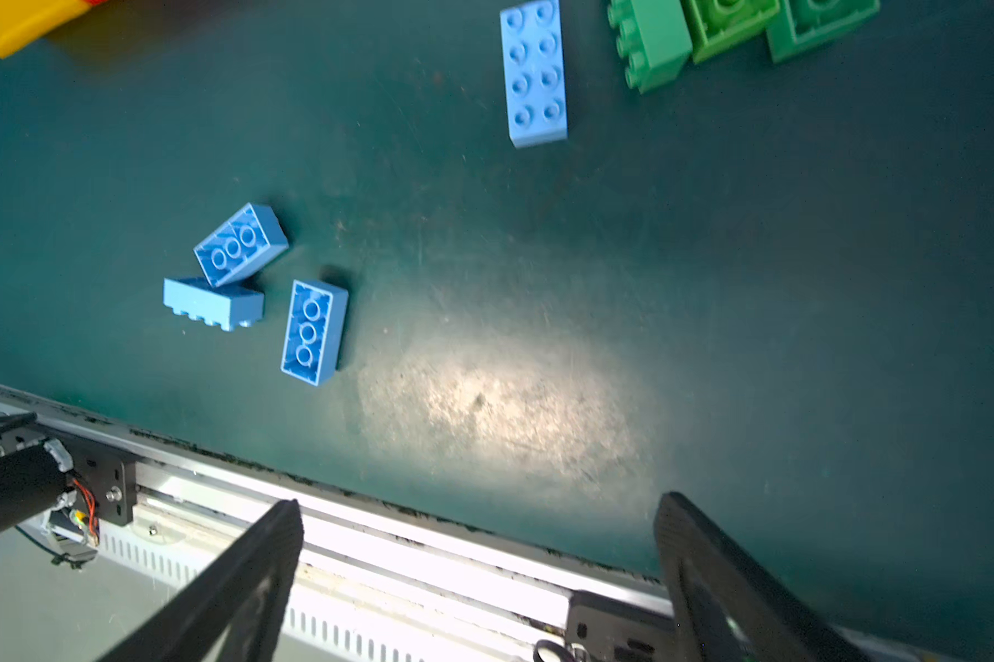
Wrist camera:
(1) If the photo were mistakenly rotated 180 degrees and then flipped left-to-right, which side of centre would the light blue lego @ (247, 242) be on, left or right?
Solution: Left.
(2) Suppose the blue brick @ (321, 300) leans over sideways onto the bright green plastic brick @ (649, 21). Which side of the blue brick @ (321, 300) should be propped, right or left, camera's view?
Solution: Right.
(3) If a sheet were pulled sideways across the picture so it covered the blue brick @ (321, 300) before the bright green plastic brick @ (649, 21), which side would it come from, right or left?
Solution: Left.
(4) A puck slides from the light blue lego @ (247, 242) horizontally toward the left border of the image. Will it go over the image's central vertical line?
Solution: No.
